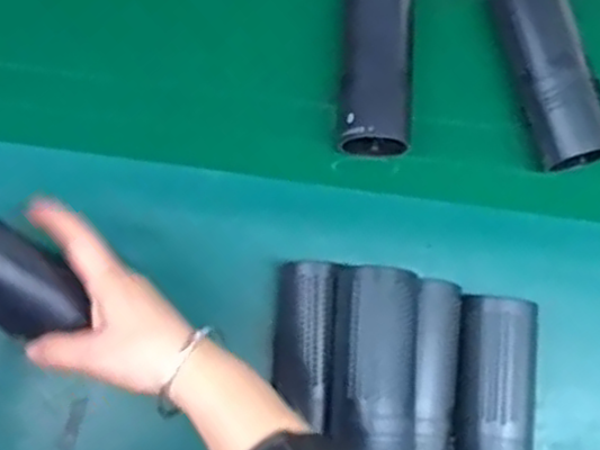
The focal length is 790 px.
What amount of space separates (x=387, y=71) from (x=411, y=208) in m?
0.11

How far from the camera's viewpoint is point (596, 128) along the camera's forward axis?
60.2cm

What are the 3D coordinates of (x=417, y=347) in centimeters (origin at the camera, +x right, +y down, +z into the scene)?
(7.9, 8.4, 54.6)

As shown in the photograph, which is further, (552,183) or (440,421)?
(552,183)

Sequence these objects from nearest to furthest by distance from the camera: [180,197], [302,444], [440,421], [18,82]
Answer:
[302,444] → [440,421] → [180,197] → [18,82]

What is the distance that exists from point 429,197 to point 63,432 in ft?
1.12

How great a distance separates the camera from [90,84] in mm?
692

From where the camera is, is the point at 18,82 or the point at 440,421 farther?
the point at 18,82

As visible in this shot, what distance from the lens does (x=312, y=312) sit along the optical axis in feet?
1.84

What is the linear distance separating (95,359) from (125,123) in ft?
1.05

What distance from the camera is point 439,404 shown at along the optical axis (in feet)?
1.81

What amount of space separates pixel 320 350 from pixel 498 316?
0.13 meters

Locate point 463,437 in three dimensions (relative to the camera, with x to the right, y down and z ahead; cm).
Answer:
(11.2, 14.6, 55.2)

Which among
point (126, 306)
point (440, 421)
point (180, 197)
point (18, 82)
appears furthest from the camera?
point (18, 82)

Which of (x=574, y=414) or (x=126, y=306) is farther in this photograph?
(x=574, y=414)

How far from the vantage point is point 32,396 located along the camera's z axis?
0.60m

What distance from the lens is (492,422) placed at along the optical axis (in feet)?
1.80

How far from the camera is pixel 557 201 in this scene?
2.159ft

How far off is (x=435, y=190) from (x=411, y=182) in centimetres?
2.1

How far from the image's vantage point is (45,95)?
2.262 ft

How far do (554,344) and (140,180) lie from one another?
344mm

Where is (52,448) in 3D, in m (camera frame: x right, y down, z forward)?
(-0.193, 0.174, 0.600)

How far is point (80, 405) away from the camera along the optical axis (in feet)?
1.92
